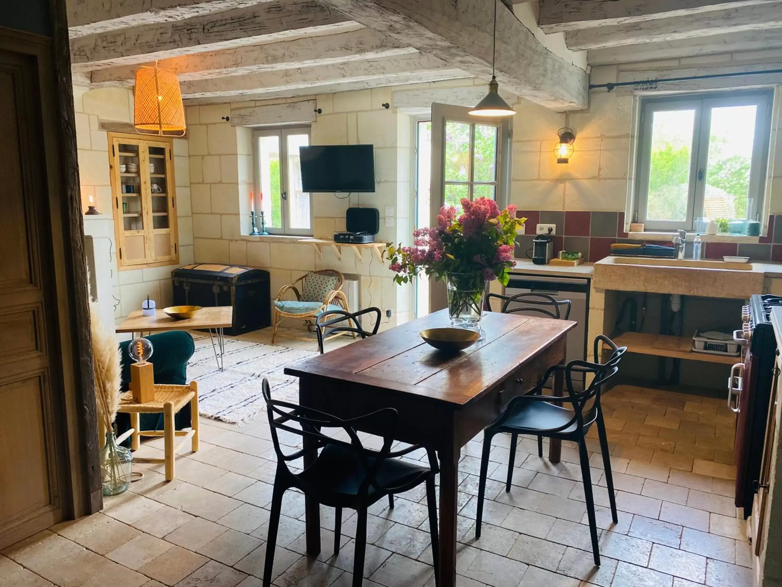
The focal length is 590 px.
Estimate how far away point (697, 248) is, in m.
4.35
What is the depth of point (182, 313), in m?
4.74
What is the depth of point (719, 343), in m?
4.03
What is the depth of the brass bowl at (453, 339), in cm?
260.2
